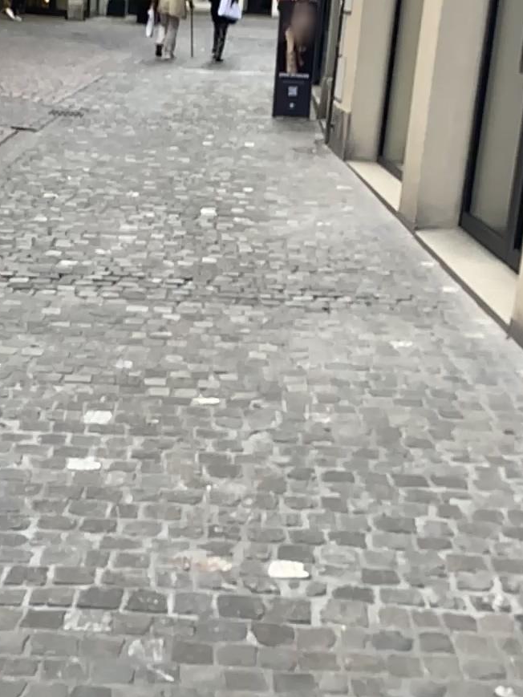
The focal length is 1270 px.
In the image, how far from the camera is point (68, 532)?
3.15m

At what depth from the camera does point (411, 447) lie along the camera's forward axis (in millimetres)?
3881

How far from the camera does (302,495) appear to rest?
3.48 metres

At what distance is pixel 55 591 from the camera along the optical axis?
2856 millimetres

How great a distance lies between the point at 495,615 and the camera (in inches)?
115

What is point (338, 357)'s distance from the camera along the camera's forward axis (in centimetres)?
462

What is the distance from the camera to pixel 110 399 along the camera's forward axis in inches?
160

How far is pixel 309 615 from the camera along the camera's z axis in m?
2.84
